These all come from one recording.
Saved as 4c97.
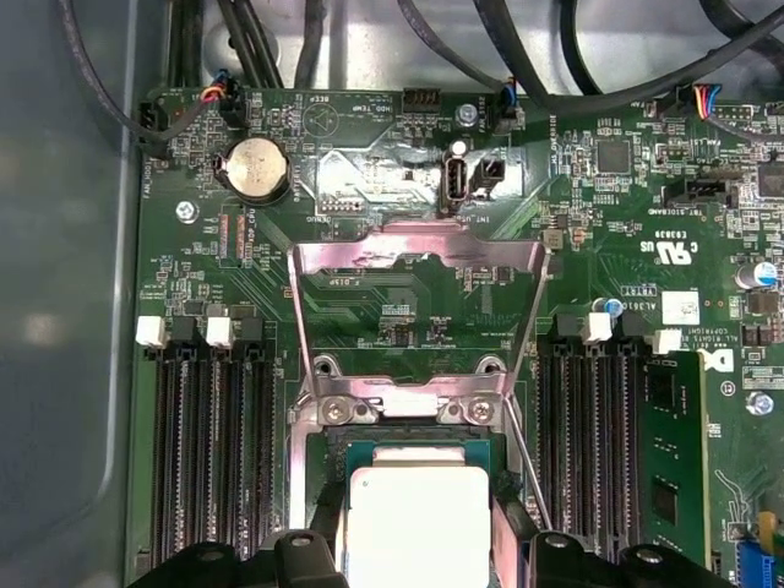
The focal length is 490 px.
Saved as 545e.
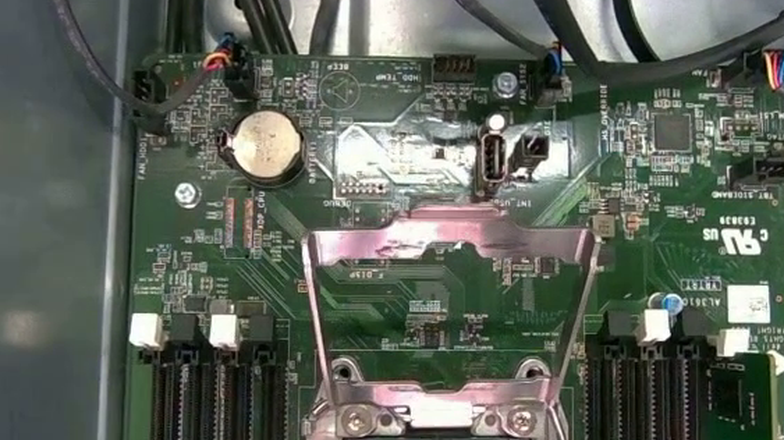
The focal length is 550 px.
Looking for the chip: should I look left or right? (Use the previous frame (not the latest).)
Right.
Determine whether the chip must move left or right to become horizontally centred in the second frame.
Left.
